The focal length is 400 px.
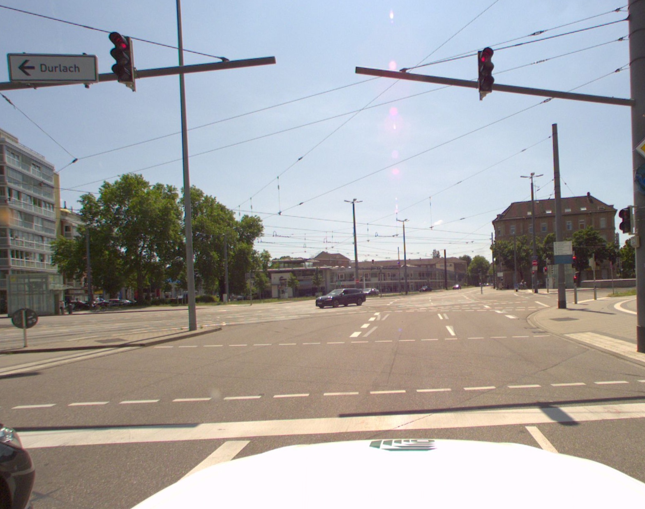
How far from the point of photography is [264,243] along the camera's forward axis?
1289 inches

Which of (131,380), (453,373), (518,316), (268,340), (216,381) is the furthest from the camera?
(518,316)

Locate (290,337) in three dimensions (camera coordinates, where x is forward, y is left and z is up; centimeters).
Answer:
(1338, 95, -272)

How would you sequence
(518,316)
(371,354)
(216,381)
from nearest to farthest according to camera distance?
(216,381) → (371,354) → (518,316)

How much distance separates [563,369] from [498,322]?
934 centimetres

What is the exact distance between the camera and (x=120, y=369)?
29.0 feet

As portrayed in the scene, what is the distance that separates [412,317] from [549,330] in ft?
25.3

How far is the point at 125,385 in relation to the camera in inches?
283

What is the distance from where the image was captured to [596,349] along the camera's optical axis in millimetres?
8228

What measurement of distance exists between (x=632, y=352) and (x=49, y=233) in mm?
79937

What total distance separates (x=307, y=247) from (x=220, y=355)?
2708cm

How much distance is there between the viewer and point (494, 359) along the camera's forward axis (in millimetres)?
7581

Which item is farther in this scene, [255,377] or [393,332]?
[393,332]

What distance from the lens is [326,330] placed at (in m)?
15.2

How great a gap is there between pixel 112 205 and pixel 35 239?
12635mm

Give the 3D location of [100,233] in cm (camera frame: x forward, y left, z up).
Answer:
(6475, 3087, 260)

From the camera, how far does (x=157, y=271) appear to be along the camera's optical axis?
70.1 meters

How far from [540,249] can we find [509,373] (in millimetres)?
77027

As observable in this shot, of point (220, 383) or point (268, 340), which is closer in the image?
point (220, 383)

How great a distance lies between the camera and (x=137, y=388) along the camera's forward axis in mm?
6863

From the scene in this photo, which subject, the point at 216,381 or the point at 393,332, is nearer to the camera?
the point at 216,381

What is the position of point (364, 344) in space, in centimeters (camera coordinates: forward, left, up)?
(1080, -119, -245)

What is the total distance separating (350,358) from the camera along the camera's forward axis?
8.73 m
